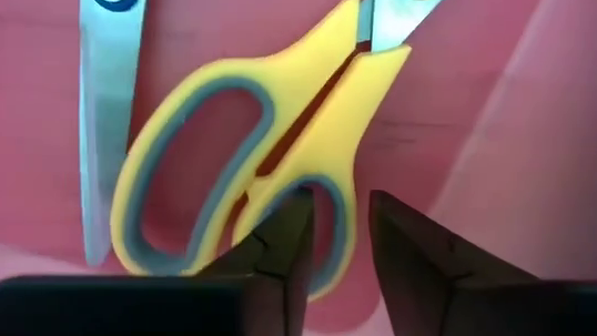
(1) Where do I need to move, side to side and up and down, to be pointing at the yellow scissors?
Solution: left by 17 mm; up by 38 mm
